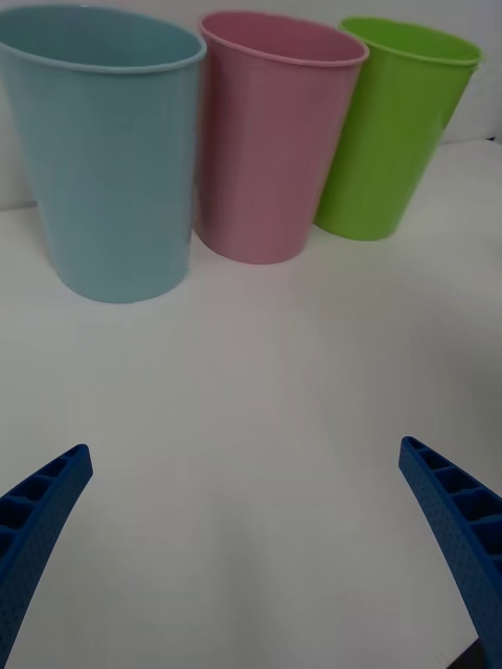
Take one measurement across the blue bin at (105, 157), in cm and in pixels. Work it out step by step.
True size: about 26.3 cm
Opposite edges: (82, 295), (104, 7)
Size in the image = sqrt((104 - 82)^2 + (295 - 7)^2) = 289 px
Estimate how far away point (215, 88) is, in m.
0.379
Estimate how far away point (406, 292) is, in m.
0.516
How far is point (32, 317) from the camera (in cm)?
41.1
